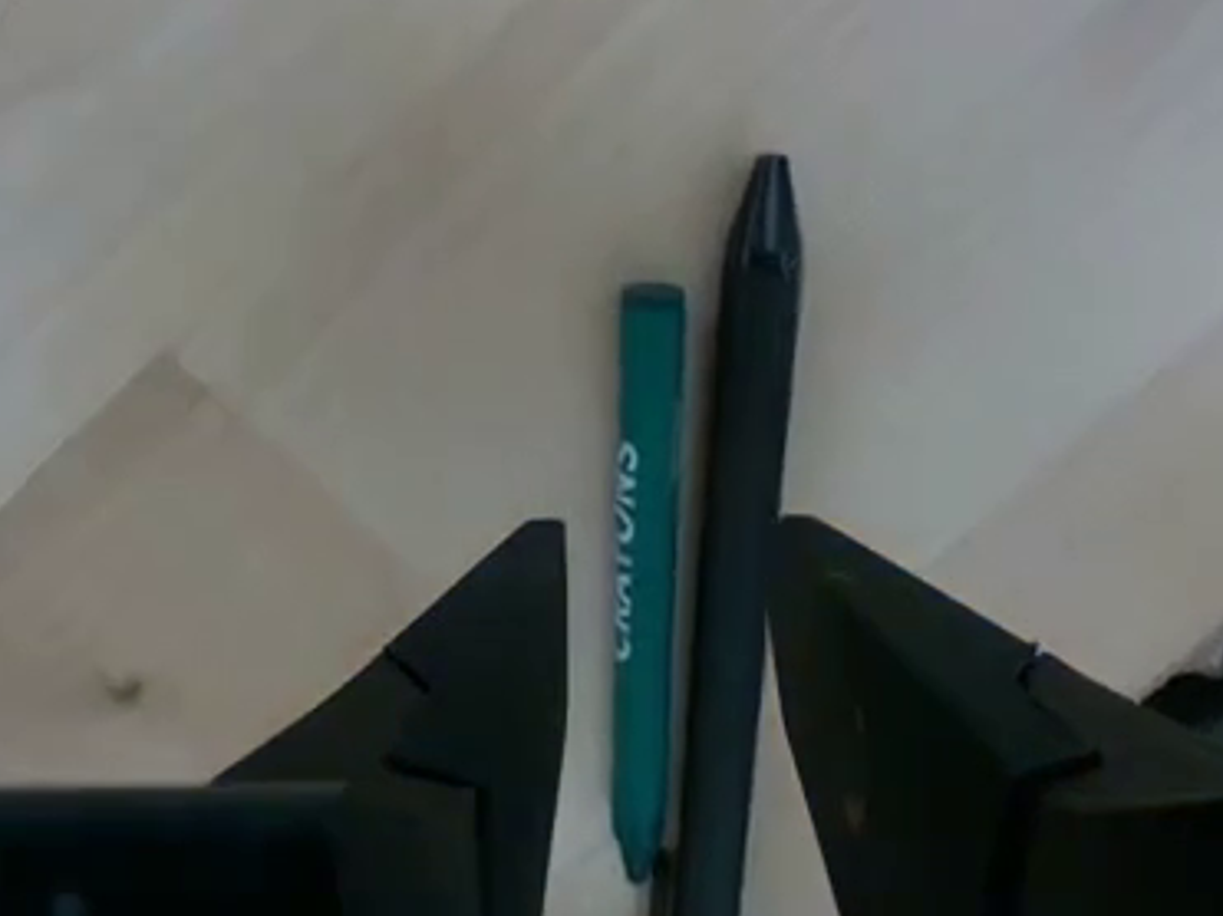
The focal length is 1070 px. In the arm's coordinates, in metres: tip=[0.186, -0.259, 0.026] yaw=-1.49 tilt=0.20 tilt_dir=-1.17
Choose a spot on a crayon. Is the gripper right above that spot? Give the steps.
Crayon: pixel (634, 561)
Where the gripper would land: (594, 468)
Gap right in the image ≈ 0.005 m
Gap up in the image ≈ -0.012 m
Image right, in the arm's axes = (cos(yaw), sin(yaw)) = (cos(-1.49), sin(-1.49)) = (0.081, -0.997)
Image up, in the arm's axes = (-sin(yaw), cos(yaw)) = (0.997, 0.081)
Move = gap right × image right + gap up × image up = 0.005 × (0.081, -0.997) + (-0.012) × (0.997, 0.081) = (-0.012, -0.006) m
New position = tip + move = (0.186, -0.259) + (-0.012, -0.006) = (0.174, -0.265) m
Length of the move = √((-0.012)² + (-0.006)²) = 0.013 m
Lined up (within 0.02 m)? 0.013 < 0.02, so yes
